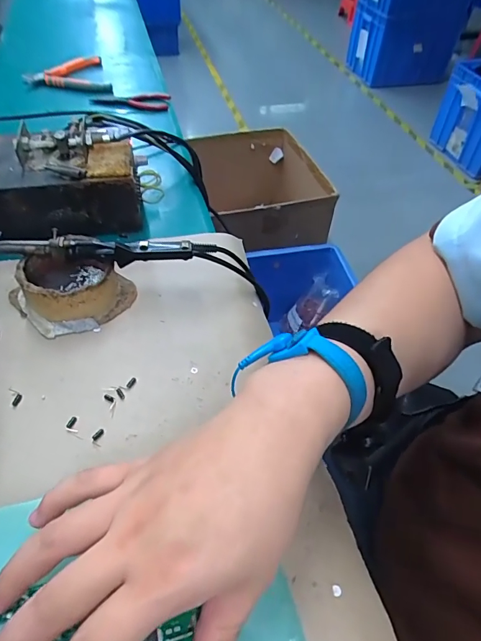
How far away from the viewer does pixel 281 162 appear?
60.54 inches

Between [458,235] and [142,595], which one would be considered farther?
[458,235]

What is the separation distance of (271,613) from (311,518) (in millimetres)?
66

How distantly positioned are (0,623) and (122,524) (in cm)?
8.8

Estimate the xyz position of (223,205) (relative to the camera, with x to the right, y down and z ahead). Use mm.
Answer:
(-68, -454, 1676)

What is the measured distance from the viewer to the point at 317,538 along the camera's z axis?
287 mm

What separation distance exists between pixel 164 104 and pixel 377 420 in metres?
0.621

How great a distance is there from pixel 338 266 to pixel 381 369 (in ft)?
3.141

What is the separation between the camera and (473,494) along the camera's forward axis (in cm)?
27.3

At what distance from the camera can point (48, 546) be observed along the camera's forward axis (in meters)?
0.206

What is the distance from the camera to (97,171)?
424mm

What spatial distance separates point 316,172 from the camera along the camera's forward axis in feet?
4.238

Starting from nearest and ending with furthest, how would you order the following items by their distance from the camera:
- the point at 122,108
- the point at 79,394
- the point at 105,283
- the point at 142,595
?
the point at 142,595
the point at 79,394
the point at 105,283
the point at 122,108

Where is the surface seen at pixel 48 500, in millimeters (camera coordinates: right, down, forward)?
(-108, 101, 237)

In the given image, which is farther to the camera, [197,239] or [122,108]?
[122,108]

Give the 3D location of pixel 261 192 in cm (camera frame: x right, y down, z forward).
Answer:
(8.3, -49.8, 164.2)

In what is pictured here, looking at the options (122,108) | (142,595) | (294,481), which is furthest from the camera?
(122,108)

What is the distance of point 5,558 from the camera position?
23.7 cm

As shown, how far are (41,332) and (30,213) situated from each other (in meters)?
0.141

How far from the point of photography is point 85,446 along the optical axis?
12.41 inches

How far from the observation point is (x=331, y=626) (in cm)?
25.1

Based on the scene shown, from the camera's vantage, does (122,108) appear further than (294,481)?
Yes

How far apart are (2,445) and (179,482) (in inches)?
7.07
